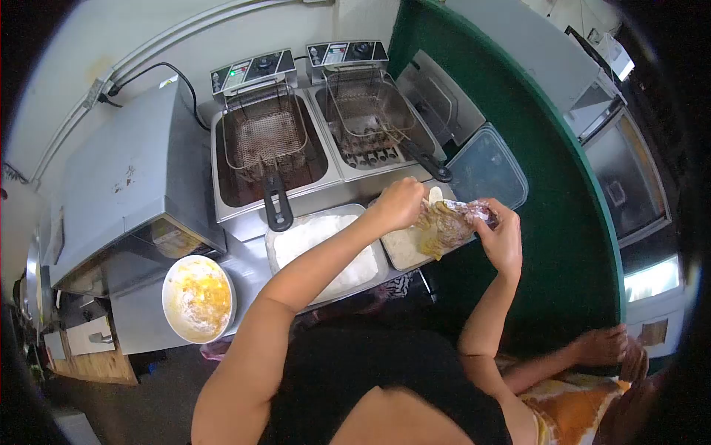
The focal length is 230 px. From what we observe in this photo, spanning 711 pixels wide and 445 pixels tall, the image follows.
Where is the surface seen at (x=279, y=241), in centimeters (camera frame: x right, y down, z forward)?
(-16.8, 3.1, 53.8)

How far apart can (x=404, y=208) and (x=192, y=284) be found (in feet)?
1.72

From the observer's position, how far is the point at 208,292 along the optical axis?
18.58 inches

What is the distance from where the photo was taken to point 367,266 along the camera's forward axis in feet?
1.79

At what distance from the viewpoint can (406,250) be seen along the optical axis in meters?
0.55

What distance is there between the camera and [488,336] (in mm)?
299

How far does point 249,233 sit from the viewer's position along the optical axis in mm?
543

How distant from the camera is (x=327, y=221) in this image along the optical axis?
0.56 m

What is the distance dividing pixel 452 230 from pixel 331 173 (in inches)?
10.24

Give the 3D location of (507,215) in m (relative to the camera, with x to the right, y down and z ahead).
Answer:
(0.222, -0.019, 0.260)

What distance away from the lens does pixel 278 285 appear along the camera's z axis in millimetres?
294

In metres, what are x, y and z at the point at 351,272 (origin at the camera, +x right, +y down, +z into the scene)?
(0.007, 0.103, 0.530)

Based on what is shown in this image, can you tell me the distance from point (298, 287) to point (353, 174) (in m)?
0.26

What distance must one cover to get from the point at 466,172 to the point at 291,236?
0.48 metres

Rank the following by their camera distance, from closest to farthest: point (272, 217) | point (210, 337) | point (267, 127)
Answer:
1. point (272, 217)
2. point (210, 337)
3. point (267, 127)

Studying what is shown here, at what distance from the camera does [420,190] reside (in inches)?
12.93

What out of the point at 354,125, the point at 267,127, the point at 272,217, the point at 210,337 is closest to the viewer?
the point at 272,217

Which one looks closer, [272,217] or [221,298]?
[272,217]

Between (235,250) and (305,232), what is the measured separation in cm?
18.6

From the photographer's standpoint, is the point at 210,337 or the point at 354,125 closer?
the point at 210,337

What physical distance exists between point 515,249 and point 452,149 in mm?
394

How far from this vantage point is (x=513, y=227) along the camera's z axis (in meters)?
0.26

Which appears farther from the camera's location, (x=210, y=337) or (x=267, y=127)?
(x=267, y=127)
